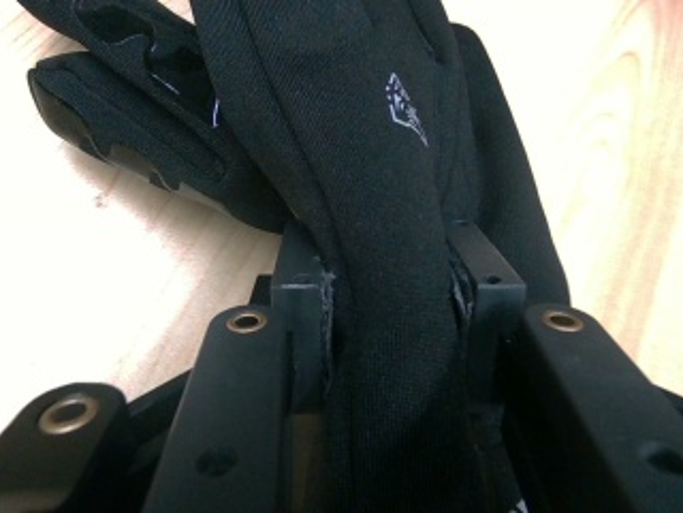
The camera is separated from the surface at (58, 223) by 4.6 inches.
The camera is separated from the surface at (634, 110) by 7.2 inches.
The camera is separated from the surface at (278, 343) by 2.8 inches.
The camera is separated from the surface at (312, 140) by 3.3 inches.
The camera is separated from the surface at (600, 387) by 2.4 inches.
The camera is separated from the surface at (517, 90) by 6.7 inches.
